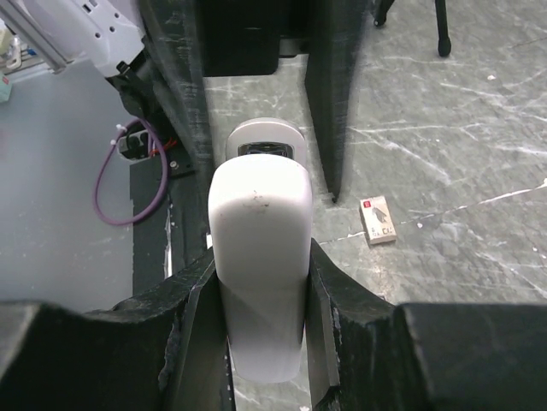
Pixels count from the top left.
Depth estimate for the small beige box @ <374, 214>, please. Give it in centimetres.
The z-distance from the camera to the small beige box @ <374, 214> is 40.8 centimetres.
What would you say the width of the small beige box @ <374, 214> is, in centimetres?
The small beige box @ <374, 214> is roughly 3.3 centimetres across.
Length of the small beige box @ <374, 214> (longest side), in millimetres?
Lengthwise, the small beige box @ <374, 214> comes in at around 56 millimetres.
